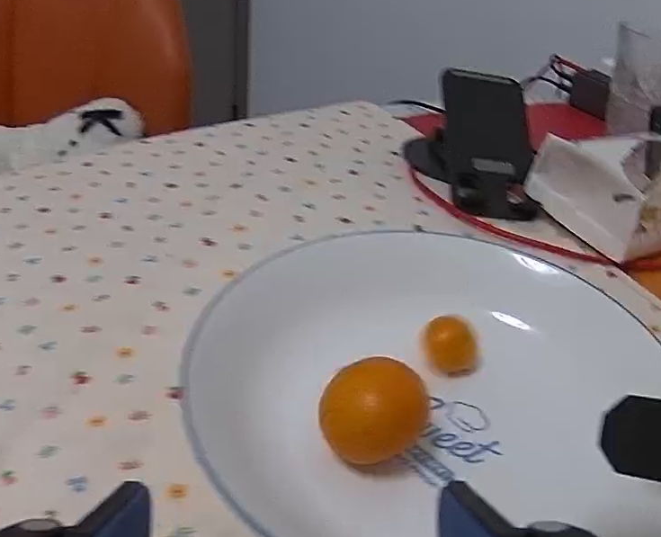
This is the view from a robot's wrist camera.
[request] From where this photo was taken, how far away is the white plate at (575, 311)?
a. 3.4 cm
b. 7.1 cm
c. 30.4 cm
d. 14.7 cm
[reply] c
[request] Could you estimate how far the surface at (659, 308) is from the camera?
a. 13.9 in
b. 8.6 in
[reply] a
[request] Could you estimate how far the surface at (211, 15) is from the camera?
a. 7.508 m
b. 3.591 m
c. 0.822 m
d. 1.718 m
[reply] d
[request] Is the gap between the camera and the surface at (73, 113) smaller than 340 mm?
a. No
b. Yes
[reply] a
